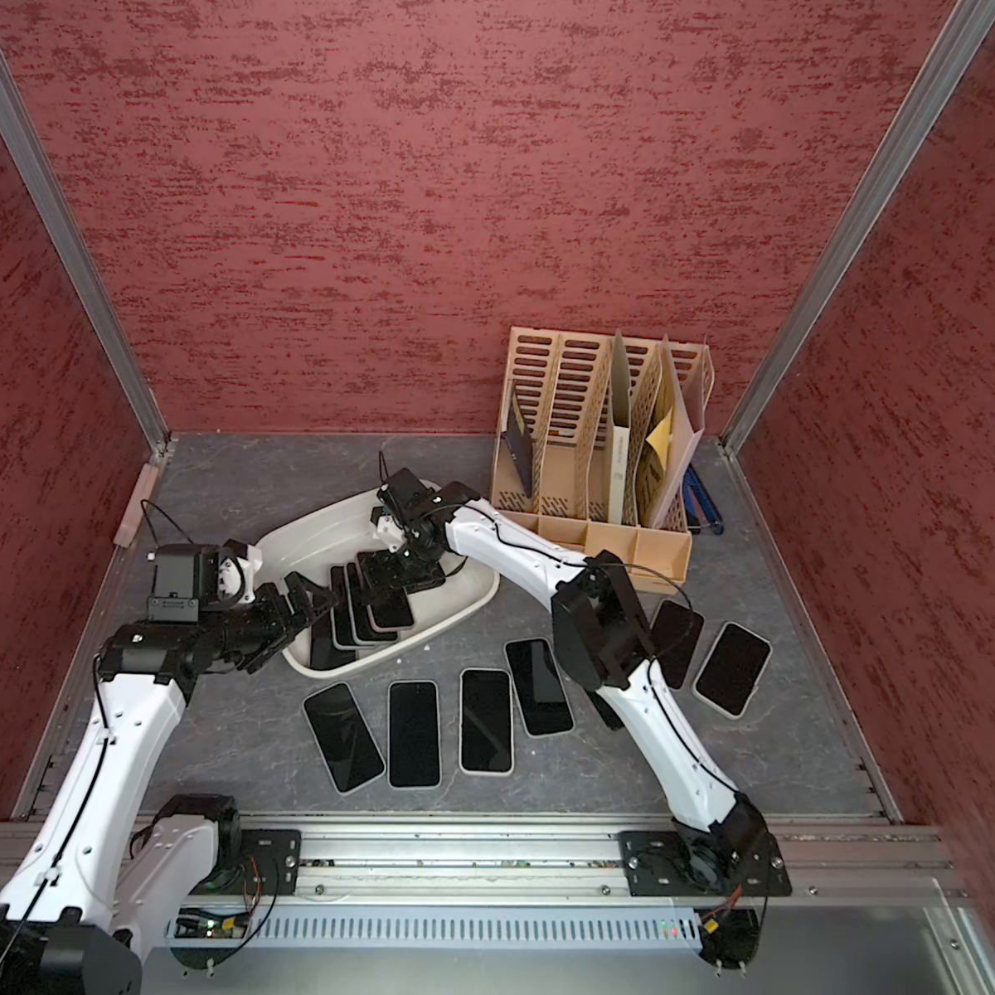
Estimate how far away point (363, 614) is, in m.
0.947
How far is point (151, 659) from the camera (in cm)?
52.8
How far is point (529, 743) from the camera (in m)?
0.853
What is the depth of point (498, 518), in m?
0.721
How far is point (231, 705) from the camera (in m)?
0.887
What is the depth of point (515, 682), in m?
0.899
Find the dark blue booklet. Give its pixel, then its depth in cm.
(517, 437), 113.5 cm
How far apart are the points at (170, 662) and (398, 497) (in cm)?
38.4
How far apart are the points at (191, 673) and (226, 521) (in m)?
0.582
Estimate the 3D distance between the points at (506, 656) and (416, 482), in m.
0.312
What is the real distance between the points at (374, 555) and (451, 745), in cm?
29.0
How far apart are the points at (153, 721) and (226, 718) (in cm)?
41.1
